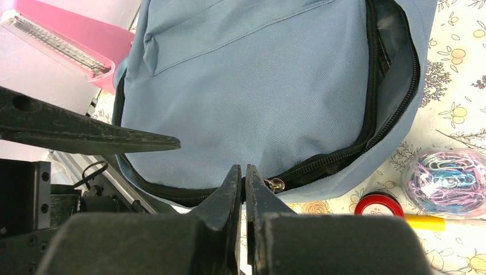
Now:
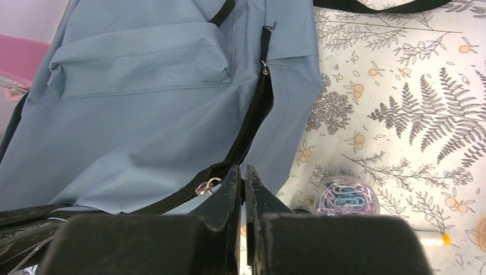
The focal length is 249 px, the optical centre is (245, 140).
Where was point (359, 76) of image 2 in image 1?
[460, 40]
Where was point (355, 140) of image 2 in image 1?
[453, 113]
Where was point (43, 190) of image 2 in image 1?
hidden
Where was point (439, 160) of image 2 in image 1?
out of view
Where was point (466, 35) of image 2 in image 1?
out of view
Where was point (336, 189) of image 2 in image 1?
[433, 165]
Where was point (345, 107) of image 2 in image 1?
[440, 76]
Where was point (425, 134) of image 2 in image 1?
out of view
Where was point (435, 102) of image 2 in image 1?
out of view
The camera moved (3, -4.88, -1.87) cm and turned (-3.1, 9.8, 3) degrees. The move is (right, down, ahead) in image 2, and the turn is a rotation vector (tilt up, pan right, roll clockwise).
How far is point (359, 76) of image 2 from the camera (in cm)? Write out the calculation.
Match in image 1: (460, 40)
Lens distortion: small
Corrected for the turn = (460, 40) rotated by (3.1, -9.8, -3) degrees = (393, 28)
Shift in y = 28 - 76 = -48 px
Pixels from centre = 28 - 140 = -112 px
Depth = (focal length * move down - pixels from centre * move ahead) / shift = (249 * (-4.88) - (-112) * (-1.87)) / (-48) = (-1215.12 - 209.44) / (-48) = -1424.56 / (-48) = 29.7 cm
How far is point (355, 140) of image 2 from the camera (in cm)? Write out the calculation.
Match in image 1: (453, 113)
Lens distortion: small
Corrected for the turn = (453, 113) rotated by (3.1, -9.8, -3) degrees = (389, 94)
Shift in y = 94 - 140 = -46 px
Pixels from centre = 94 - 140 = -46 px
Depth = (focal length * move down - pixels from centre * move ahead) / shift = (249 * (-4.88) - (-46) * (-1.87)) / (-46) = (-1215.12 - 86.02) / (-46) = -1301.14 / (-46) = 28.3 cm
